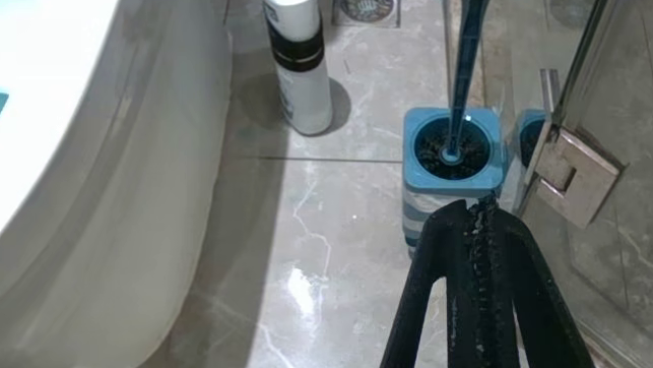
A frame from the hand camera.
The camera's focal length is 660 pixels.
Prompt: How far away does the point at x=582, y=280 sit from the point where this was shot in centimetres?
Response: Somewhere near 55.9 cm.

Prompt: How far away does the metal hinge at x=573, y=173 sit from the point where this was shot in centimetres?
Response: Somewhere near 47.1 cm.

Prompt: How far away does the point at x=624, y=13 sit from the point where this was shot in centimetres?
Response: Somewhere near 36.0 cm.

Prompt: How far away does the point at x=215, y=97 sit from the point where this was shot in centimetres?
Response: Somewhere near 86.2 cm.

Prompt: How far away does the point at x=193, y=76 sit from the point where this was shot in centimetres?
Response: Somewhere near 77.4 cm.

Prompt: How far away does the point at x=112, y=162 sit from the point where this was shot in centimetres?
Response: Somewhere near 48.3 cm.

